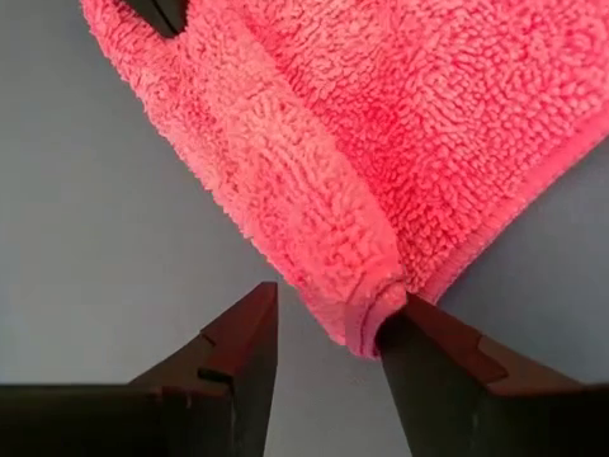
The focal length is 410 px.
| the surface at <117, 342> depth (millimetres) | 146 |
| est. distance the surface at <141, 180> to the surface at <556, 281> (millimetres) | 131 |
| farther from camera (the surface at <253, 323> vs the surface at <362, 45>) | surface at <362, 45> |
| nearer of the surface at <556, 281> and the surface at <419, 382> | surface at <419, 382> |
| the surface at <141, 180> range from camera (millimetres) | 145 |
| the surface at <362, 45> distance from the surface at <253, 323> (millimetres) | 89 |
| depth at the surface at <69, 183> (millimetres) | 158 |
